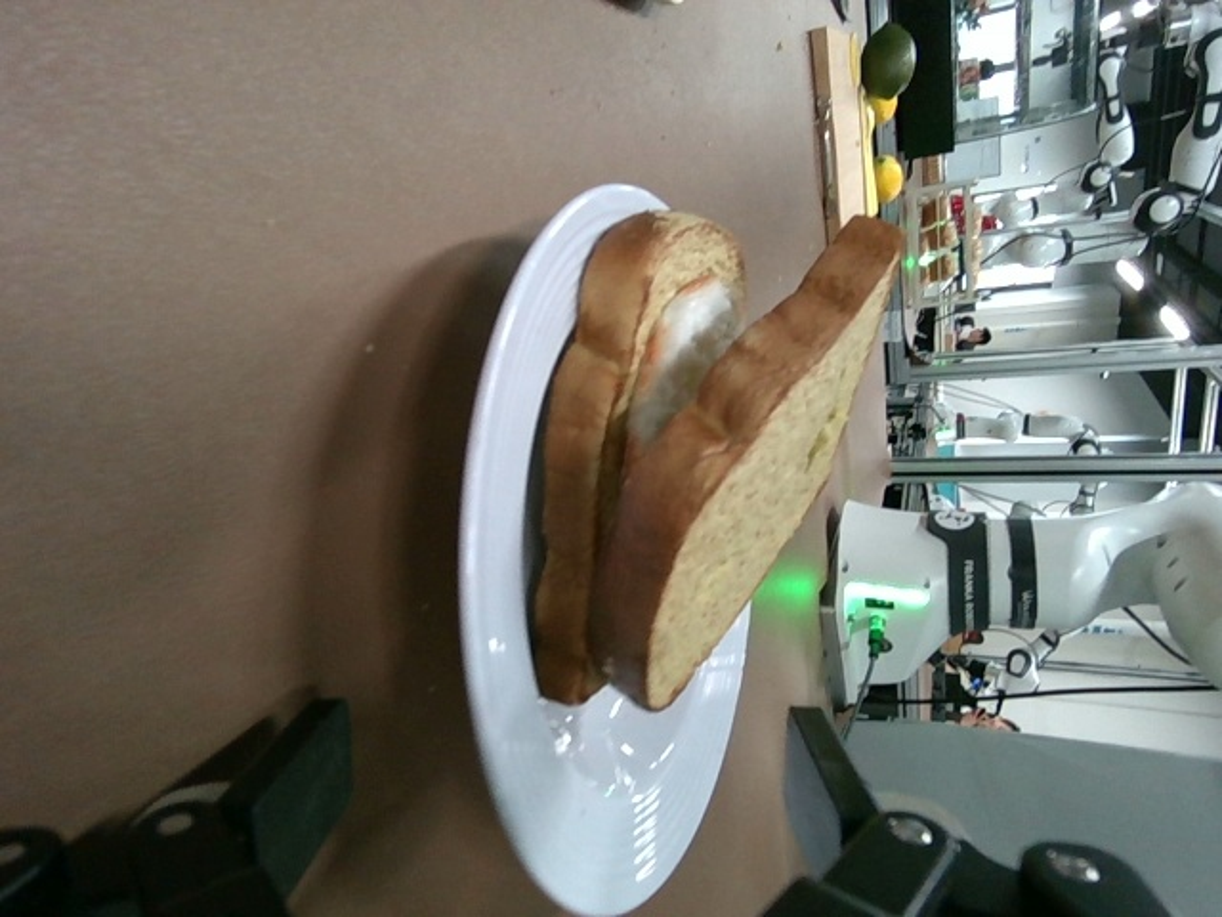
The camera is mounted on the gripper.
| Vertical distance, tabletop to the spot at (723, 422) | 3 in. |
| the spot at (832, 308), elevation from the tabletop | 4 in. |
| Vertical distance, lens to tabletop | 5 in. |
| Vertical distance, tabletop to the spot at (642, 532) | 2 in. |
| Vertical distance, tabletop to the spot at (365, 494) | 0 in. |
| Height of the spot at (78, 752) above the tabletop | 0 in. |
